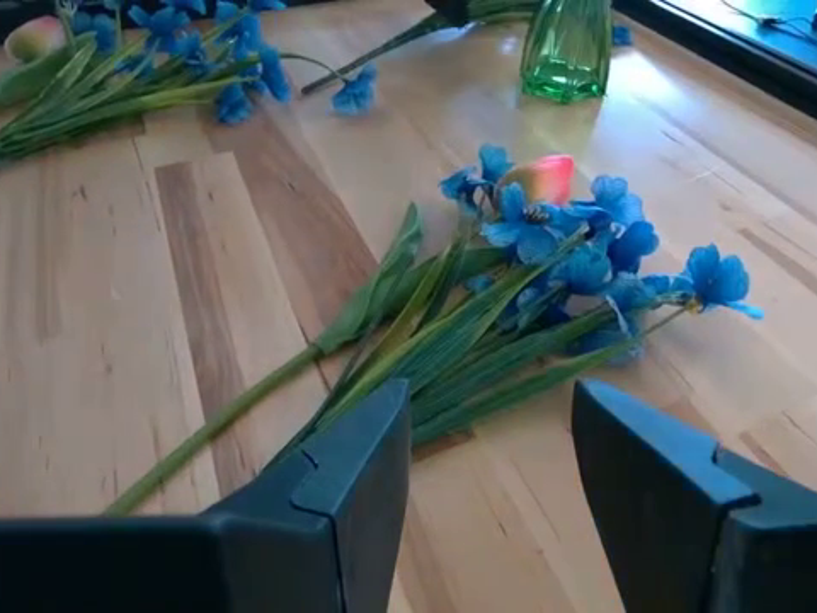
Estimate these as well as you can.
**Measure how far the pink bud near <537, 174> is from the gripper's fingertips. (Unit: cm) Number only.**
17.4

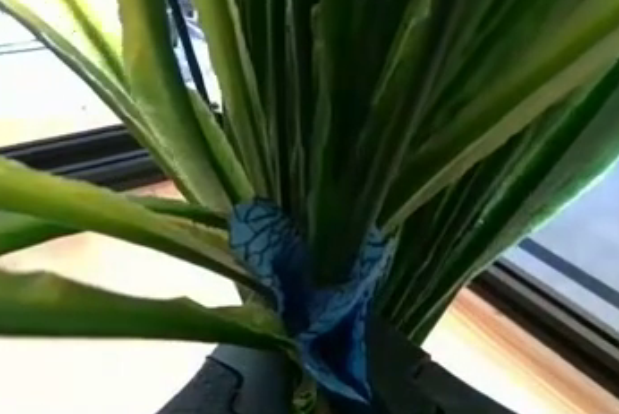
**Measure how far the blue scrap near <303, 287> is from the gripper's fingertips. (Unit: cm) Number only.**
1.8

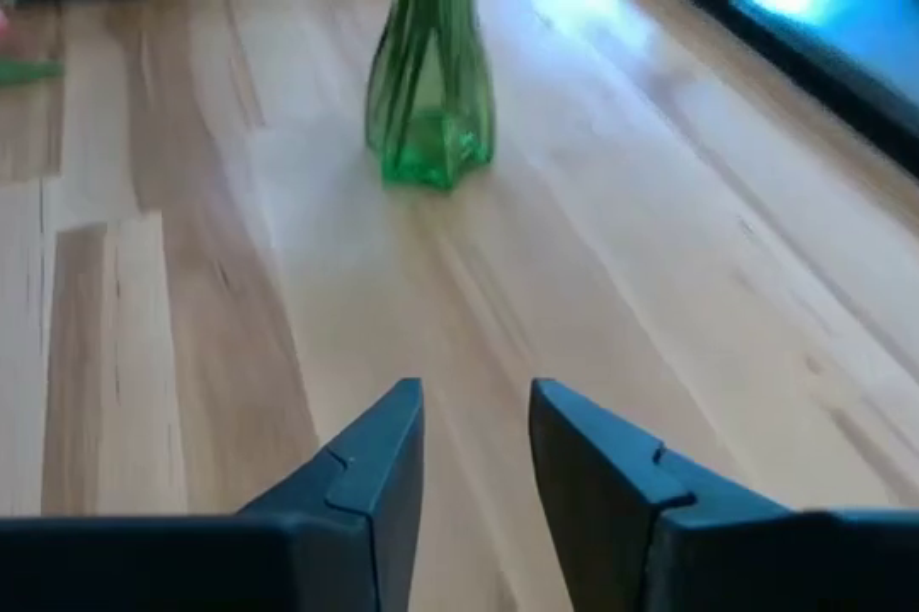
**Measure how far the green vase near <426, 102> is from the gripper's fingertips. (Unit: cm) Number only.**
17.2

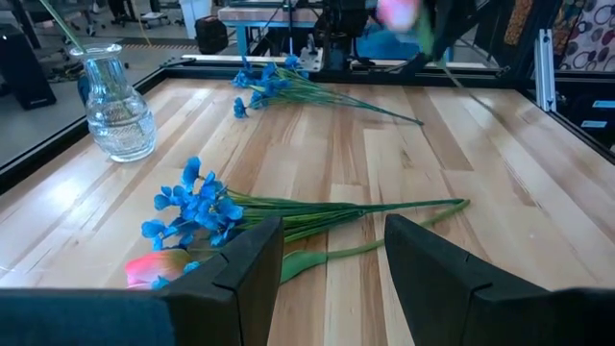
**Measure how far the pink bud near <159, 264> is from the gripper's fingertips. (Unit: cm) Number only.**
17.5

